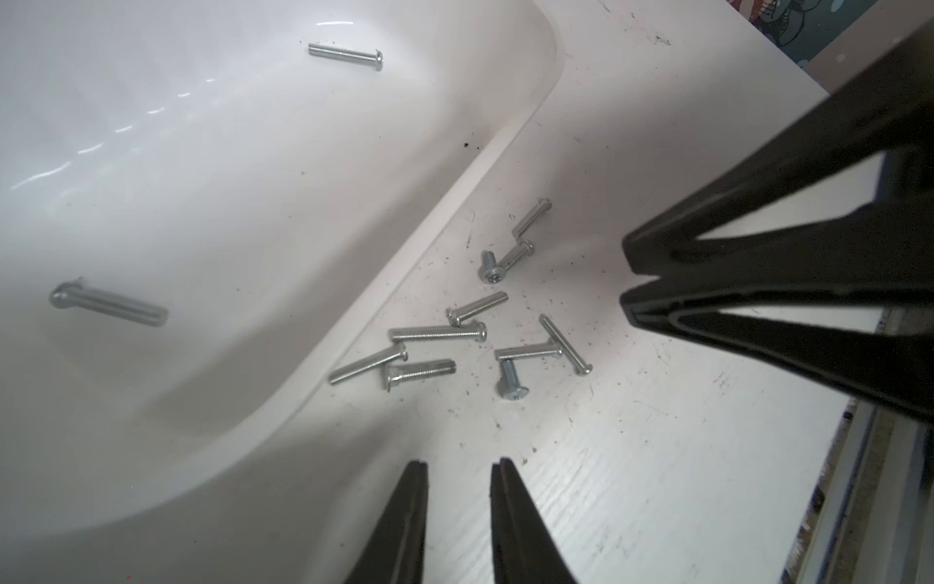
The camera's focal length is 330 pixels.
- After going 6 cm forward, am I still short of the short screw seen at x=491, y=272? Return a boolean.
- true
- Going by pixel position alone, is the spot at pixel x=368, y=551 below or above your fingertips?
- below
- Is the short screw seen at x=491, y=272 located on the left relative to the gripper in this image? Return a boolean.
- false
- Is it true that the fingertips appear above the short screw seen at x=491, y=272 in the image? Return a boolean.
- false
